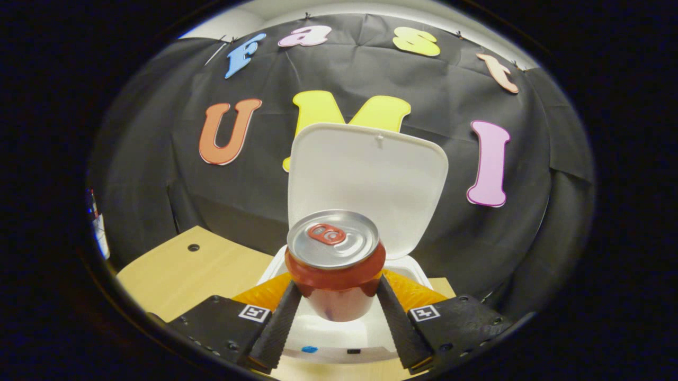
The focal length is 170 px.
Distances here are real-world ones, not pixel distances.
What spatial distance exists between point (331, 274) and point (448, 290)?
0.626 meters

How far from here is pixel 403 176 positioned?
183 millimetres

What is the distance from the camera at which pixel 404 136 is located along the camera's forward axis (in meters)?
0.164

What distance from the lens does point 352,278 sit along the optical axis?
8.5cm

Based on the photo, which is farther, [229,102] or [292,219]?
[229,102]

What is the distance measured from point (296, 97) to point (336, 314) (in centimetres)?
57.2

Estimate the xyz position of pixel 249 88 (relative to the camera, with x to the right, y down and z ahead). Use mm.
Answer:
(-346, -461, 436)

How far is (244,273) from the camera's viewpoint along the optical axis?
426mm

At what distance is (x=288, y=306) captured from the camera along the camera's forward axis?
3.37 inches

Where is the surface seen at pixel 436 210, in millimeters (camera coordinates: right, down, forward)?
(266, 45, 419)

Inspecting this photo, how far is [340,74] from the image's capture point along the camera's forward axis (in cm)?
38.9

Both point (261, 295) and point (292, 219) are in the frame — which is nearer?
point (261, 295)

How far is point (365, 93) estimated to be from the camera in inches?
15.54

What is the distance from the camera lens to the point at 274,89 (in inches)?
16.97

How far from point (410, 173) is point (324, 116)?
1.164 feet

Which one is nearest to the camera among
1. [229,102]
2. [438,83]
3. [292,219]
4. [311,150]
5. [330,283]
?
[330,283]

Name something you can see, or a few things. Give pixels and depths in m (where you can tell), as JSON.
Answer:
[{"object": "garbage bin", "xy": [339, 338]}, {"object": "raised lid", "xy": [365, 180], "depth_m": 0.189}, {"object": "pop can", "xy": [333, 264], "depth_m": 0.083}]

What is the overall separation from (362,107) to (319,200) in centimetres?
35.6
